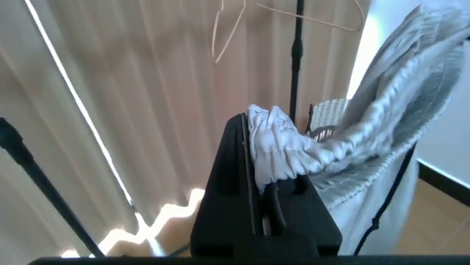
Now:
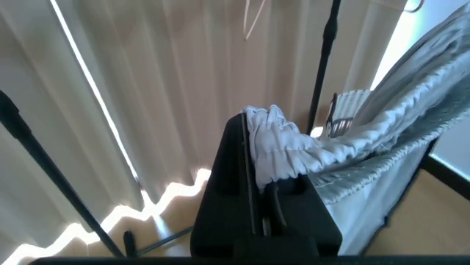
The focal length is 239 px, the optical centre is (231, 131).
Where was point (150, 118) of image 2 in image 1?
[141, 141]
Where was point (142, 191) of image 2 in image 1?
[137, 214]
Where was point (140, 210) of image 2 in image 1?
[135, 233]
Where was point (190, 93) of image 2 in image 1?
[178, 115]
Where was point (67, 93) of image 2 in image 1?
[61, 123]
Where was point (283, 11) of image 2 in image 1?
[256, 36]
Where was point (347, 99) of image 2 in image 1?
[324, 109]
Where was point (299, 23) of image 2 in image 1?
[273, 45]
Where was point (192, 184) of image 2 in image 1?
[186, 204]
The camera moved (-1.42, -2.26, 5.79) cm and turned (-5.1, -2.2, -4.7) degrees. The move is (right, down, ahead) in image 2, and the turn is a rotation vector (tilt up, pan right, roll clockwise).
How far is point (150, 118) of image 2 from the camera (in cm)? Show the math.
Match in image 1: (141, 141)
Lens distortion: small
Corrected for the turn = (141, 141) rotated by (5.1, 2.2, 4.7) degrees = (152, 113)
Shift in y = 113 − 118 = -5 px, too small to triangulate
Depth by eye ≈ 87.4 cm
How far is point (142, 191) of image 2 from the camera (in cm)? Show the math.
Match in image 1: (137, 214)
Lens distortion: small
Corrected for the turn = (137, 214) rotated by (5.1, 2.2, 4.7) degrees = (144, 183)
Shift in y = 183 − 191 = -8 px, too small to triangulate
Depth by eye ≈ 104.3 cm
